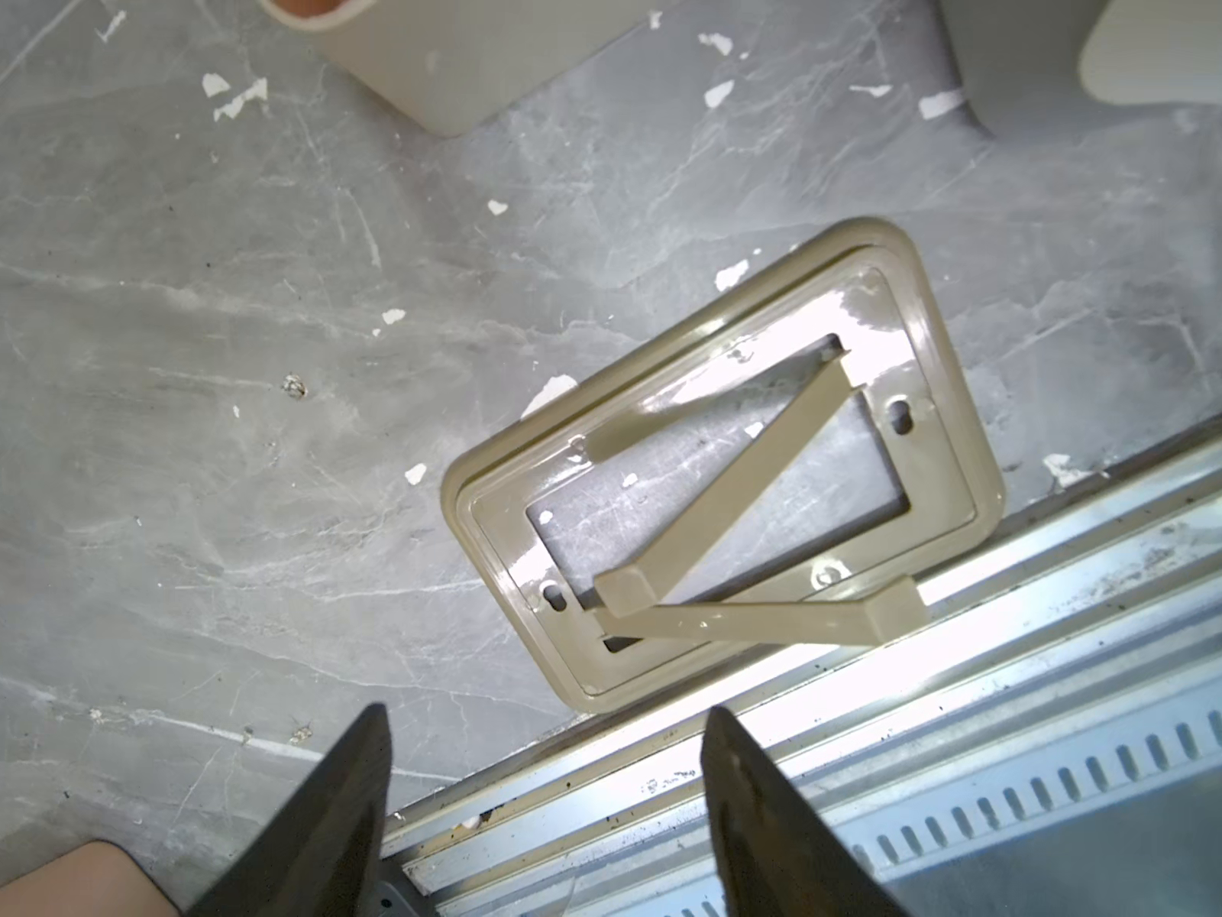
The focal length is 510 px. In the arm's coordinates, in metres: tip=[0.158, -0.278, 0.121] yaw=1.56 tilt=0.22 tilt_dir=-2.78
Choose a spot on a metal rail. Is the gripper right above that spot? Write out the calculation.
Metal rail: pixel (991, 714)
Going straight down, the gripper lands at: (559, 499)
Gap right in the picture ≈ 0.180 m
Gap up in the picture ≈ -0.084 m
Picture right, in the arm's axes = (cos(yaw), sin(yaw)) = (cos(1.56), sin(1.56)) = (0.011, 1.000)
Picture up, in the arm's axes = (-sin(yaw), cos(yaw)) = (-1.000, 0.011)
Move = gap right × picture right + gap up × picture up = 0.180 × (0.011, 1.000) + (-0.084) × (-1.000, 0.011) = (0.086, 0.179) m
Target = tip + move = (0.158, -0.278) + (0.086, 0.179) = (0.244, -0.099) m
Length of the move = √(0.086² + 0.179²) = 0.199 m
Lined up (within 0.02 m)? 0.199 ≥ 0.02, so no
